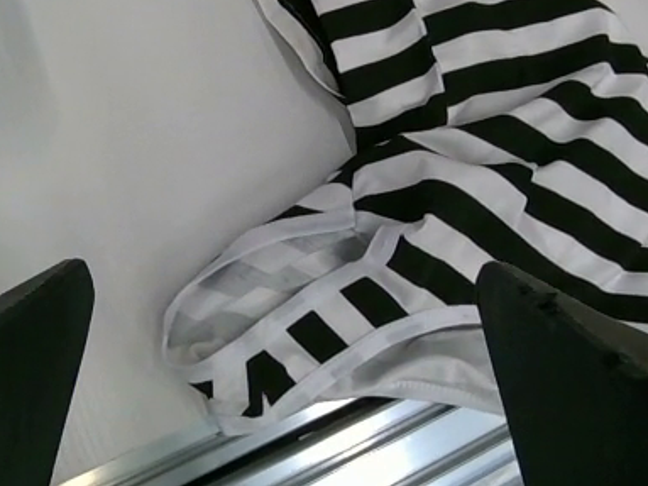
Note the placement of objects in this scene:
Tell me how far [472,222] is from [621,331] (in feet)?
0.839

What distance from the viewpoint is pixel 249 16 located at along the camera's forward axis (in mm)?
407

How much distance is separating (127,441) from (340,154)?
204 mm

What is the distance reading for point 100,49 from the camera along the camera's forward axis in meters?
0.384

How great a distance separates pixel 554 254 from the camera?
0.395 m

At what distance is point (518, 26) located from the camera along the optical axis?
0.400 meters

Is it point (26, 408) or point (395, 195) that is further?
point (395, 195)

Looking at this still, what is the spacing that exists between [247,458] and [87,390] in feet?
0.314

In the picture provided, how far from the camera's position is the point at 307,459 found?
0.379 meters

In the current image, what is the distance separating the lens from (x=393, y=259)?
1.163 feet

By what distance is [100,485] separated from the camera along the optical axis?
1.157 feet

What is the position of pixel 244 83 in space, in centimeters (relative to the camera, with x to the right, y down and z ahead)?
(-4.9, -9.8, 40.0)

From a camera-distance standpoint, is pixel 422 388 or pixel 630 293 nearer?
pixel 422 388

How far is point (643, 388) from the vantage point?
0.086 meters

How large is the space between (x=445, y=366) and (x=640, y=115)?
0.648ft

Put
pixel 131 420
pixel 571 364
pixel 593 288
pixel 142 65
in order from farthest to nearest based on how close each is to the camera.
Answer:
pixel 593 288 → pixel 142 65 → pixel 131 420 → pixel 571 364

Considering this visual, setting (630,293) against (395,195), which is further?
(630,293)

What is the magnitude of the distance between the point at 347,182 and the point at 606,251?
17.3 centimetres

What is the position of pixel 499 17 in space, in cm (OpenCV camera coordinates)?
(10.7, -13.7, 39.5)

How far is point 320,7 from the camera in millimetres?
384

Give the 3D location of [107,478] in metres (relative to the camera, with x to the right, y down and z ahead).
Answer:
(-0.115, 0.125, 0.354)

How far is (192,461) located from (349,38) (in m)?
0.255

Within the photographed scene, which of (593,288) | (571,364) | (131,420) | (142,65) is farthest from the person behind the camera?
(593,288)
